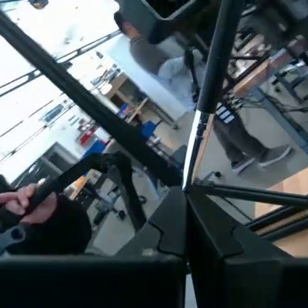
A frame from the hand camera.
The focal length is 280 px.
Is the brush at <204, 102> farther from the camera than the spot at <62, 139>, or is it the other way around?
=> spot at <62, 139>
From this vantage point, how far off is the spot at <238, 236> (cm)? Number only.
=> 6.6
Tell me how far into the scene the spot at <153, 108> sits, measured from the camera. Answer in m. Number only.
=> 5.761
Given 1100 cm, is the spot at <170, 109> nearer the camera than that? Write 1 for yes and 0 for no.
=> 1
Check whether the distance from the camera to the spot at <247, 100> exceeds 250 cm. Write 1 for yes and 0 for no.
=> 0
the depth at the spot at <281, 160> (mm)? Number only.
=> 2255
